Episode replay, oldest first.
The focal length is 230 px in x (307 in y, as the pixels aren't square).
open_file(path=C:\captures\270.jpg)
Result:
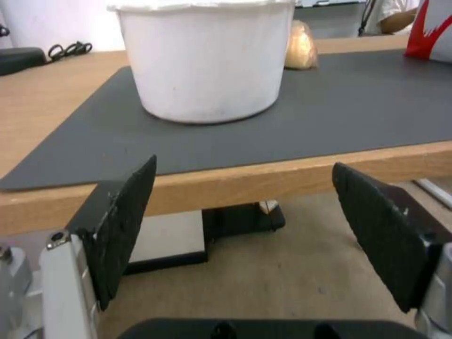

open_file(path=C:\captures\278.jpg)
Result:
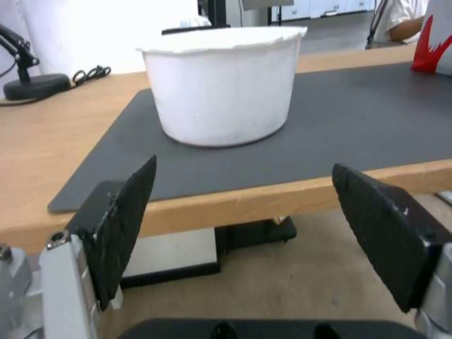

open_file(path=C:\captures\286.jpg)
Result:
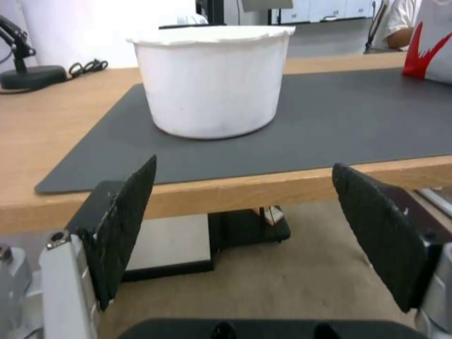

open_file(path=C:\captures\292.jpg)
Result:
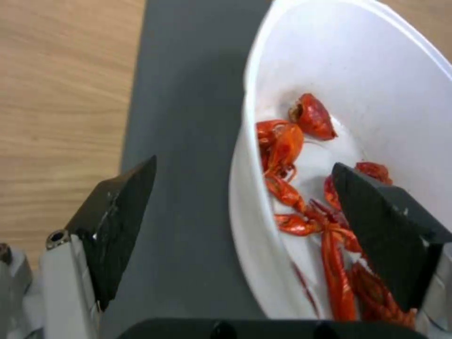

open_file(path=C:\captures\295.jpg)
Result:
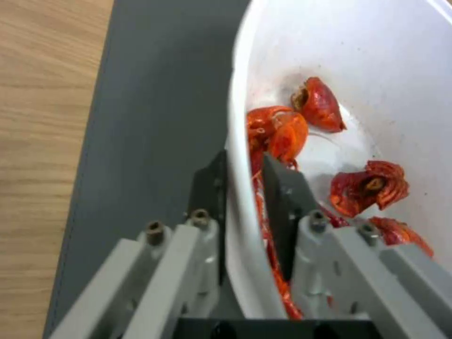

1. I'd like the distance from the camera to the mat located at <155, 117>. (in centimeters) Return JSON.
{"estimate_cm": 18.1}
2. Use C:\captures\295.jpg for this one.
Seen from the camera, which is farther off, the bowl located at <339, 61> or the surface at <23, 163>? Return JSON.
{"estimate": "bowl located at <339, 61>"}
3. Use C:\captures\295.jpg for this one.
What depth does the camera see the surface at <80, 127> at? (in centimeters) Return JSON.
{"estimate_cm": 16.3}
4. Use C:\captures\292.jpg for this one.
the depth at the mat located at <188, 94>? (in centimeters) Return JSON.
{"estimate_cm": 23.2}
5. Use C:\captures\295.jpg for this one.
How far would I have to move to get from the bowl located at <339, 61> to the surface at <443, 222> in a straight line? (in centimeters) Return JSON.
{"estimate_cm": 12.2}
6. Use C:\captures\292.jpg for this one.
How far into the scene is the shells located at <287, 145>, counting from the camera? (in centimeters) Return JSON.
{"estimate_cm": 20.3}
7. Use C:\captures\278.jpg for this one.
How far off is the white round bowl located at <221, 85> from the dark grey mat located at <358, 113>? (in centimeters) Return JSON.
{"estimate_cm": 23.3}
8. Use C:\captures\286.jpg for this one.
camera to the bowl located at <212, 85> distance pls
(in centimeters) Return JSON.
{"estimate_cm": 26.1}
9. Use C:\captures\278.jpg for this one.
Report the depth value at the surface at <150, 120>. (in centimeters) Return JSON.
{"estimate_cm": 39.0}
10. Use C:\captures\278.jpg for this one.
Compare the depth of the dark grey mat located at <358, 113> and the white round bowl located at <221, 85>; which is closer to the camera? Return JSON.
{"estimate": "white round bowl"}
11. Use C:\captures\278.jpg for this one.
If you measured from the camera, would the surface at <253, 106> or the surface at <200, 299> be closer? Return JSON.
{"estimate": "surface at <253, 106>"}
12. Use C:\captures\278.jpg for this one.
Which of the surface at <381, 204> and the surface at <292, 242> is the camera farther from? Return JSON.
{"estimate": "surface at <292, 242>"}
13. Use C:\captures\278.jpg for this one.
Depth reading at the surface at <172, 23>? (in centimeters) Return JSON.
{"estimate_cm": 76.4}
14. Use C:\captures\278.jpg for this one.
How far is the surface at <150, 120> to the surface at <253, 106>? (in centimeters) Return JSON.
{"estimate_cm": 19.9}
